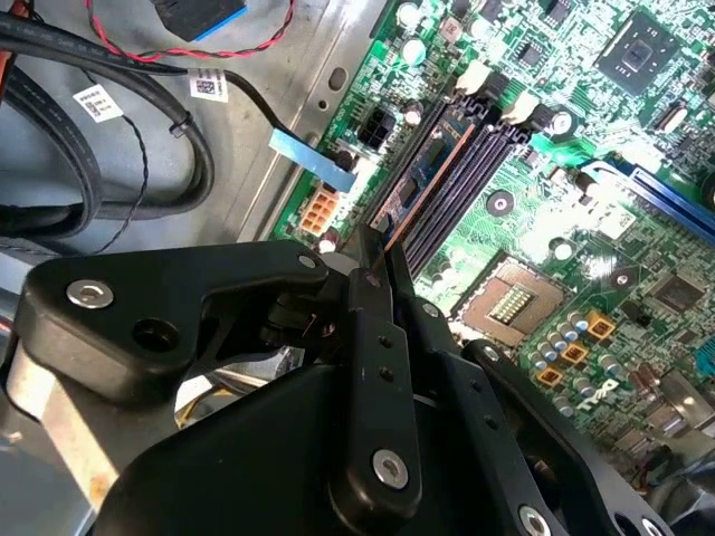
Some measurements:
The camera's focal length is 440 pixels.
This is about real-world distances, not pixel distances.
The segment joining pixel column 521, row 195 and pixel column 416, row 385 has a length of 12.0 centimetres.
The segment joining pixel column 277, row 169 and pixel column 326, row 20 has a length of 6.3 centimetres.
The segment joining pixel column 172, row 21 and pixel column 592, row 379 has a length of 25.4 centimetres.
